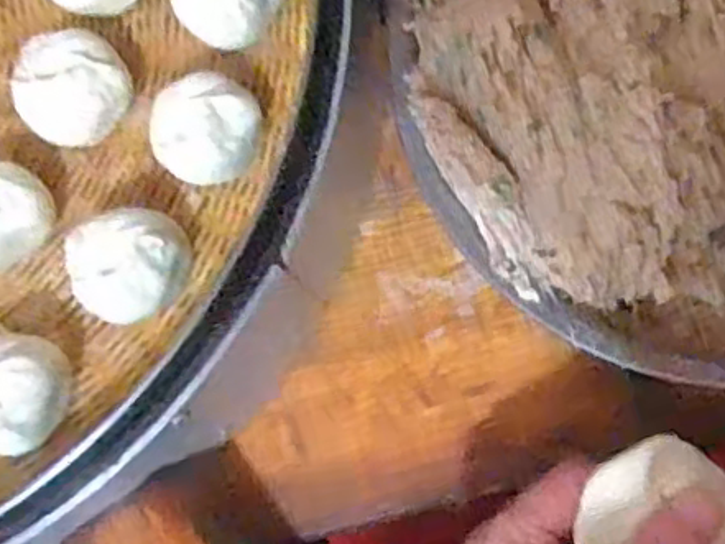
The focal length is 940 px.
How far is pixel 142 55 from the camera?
40.1cm

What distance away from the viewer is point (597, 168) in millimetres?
315

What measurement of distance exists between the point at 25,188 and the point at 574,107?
20.5 cm

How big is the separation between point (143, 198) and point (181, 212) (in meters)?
0.02

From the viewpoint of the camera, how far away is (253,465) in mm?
414

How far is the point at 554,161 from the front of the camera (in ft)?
1.05

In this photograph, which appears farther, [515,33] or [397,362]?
[397,362]

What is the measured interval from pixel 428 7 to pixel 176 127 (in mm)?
102

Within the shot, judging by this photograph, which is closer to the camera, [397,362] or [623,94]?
[623,94]

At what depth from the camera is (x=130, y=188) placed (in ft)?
1.24

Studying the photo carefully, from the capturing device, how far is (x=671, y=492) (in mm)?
309

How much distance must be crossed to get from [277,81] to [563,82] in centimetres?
12.3

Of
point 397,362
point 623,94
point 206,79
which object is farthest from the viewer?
point 397,362

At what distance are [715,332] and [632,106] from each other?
3.84 inches

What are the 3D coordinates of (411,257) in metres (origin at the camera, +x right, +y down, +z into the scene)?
(0.023, -0.007, 0.426)

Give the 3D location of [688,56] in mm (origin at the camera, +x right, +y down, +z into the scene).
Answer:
(120, -79, 335)

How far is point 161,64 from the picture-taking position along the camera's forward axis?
0.40 meters

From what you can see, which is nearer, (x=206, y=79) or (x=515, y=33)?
(x=515, y=33)

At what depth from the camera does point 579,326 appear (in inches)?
12.87

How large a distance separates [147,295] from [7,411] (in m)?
0.06

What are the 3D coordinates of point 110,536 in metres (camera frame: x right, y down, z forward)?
(-0.093, 0.099, 0.358)

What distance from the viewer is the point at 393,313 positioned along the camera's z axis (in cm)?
42.1

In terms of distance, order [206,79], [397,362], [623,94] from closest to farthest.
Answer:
[623,94]
[206,79]
[397,362]
